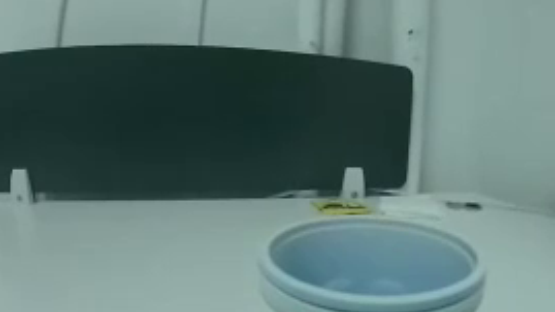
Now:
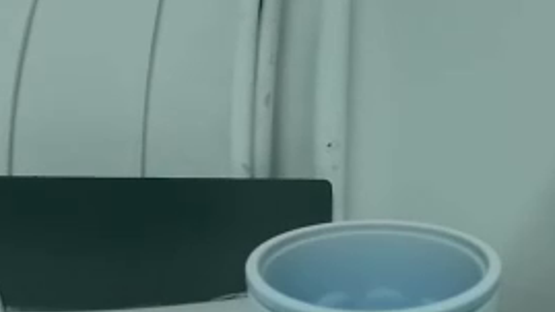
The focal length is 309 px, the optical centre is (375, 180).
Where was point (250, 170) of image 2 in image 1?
[319, 48]
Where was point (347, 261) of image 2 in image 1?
moved
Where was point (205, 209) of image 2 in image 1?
[265, 86]
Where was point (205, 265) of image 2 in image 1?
[260, 159]
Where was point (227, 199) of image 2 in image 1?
[292, 76]
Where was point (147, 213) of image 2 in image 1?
[199, 88]
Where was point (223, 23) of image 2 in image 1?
out of view
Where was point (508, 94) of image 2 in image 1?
out of view
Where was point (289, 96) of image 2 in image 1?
out of view
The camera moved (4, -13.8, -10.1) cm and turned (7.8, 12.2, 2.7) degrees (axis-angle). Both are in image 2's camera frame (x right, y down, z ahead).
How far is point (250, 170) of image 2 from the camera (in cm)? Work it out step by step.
Match in image 1: (319, 48)
Lens distortion: too large to triangulate
Depth by eye ≈ 64.6 cm
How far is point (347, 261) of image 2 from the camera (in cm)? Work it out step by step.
Match in image 1: it moved, so can't triangulate
Depth by eye ≈ 10.1 cm
